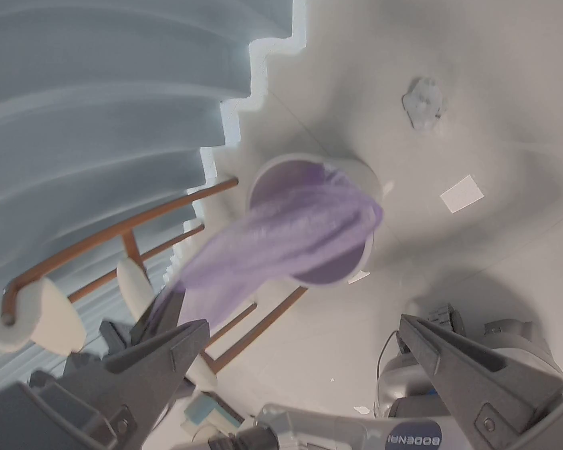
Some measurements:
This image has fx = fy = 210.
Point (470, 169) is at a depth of 0.32 metres.
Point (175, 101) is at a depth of 0.48 metres.
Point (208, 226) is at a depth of 0.93 metres.
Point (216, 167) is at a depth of 0.77 metres.
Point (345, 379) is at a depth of 0.78 metres.
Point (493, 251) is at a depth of 0.33 metres.
